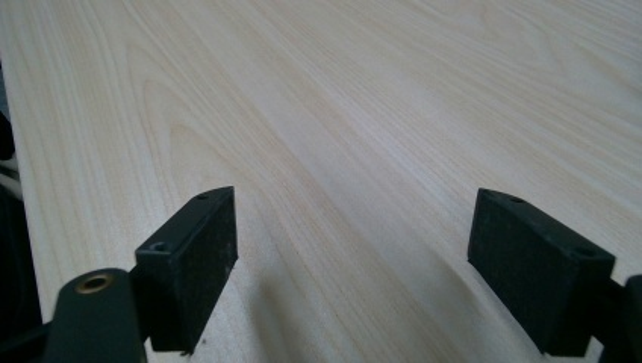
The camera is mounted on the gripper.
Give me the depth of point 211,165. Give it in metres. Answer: About 0.141m
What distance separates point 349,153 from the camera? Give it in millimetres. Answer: About 139mm
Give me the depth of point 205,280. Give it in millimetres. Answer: About 74mm
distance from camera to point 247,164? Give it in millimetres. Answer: About 140mm
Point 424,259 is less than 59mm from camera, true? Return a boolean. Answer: False
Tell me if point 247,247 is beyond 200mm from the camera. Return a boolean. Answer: False
